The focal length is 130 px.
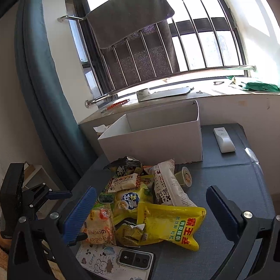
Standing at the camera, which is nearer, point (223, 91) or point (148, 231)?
point (148, 231)

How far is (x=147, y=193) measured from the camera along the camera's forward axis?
0.863 feet

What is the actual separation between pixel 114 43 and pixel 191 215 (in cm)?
112.2

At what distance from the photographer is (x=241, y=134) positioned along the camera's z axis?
0.363 metres

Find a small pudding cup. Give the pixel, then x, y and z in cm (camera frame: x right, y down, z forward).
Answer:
(185, 175), at (9.7, 7.7, 26.9)

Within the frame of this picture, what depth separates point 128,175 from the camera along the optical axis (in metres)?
0.302

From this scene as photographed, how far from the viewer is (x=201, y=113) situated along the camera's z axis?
0.489 m

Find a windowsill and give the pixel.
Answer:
(195, 92)

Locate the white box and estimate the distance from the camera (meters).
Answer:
[152,137], 0.332 meters

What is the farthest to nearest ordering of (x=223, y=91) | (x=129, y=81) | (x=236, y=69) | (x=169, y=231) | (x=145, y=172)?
1. (x=129, y=81)
2. (x=236, y=69)
3. (x=223, y=91)
4. (x=145, y=172)
5. (x=169, y=231)

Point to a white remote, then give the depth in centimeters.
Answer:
(224, 140), 32.7 centimeters

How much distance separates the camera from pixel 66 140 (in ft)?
2.300

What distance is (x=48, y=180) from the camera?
83.4 centimetres

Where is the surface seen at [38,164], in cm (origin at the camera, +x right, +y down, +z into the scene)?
(-82.6, 18.0, 82.5)

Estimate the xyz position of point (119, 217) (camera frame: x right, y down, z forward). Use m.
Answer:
(-0.044, 0.153, 0.232)

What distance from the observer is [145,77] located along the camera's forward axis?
943 millimetres

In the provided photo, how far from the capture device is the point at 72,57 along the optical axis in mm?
777

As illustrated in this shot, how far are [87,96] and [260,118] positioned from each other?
1.104 meters

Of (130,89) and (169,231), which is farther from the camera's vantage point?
(130,89)

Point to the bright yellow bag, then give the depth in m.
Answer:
[171,223], 0.181 m

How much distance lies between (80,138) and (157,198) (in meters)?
0.673

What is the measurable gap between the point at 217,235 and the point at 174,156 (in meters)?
0.230
